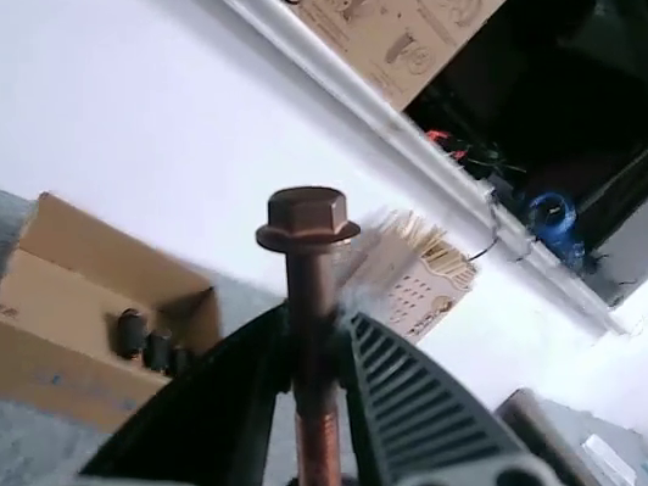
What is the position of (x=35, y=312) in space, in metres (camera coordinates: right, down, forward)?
(-0.190, 0.046, 0.367)

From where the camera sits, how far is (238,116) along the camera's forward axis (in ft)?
1.703

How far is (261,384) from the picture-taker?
0.101 metres

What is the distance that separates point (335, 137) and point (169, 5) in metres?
0.217

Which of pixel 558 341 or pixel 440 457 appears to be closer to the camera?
pixel 440 457

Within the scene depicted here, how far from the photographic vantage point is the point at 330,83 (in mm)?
532

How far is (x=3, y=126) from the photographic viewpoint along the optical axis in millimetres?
428

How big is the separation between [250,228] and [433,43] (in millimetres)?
278

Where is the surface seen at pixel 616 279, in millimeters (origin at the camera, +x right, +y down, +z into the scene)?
(605, 75, 1135)

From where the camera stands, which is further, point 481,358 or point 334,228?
point 481,358

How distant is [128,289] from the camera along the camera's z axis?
1.477 feet

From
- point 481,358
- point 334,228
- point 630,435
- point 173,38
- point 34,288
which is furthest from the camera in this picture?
point 630,435

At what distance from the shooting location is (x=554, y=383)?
1185 millimetres

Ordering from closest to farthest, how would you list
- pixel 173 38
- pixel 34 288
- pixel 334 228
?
pixel 334 228 → pixel 34 288 → pixel 173 38

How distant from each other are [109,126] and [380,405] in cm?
43.6

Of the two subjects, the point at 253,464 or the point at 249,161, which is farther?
the point at 249,161

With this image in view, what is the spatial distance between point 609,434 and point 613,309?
345 millimetres

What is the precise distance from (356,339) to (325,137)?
1.599 feet

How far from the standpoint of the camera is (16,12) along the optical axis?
15.24 inches

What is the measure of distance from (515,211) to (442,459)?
0.860 m

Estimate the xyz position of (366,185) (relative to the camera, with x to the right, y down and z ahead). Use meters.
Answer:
(0.050, -0.068, 0.652)

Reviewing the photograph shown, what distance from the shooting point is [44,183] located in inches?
18.53

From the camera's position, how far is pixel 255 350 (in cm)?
11.1
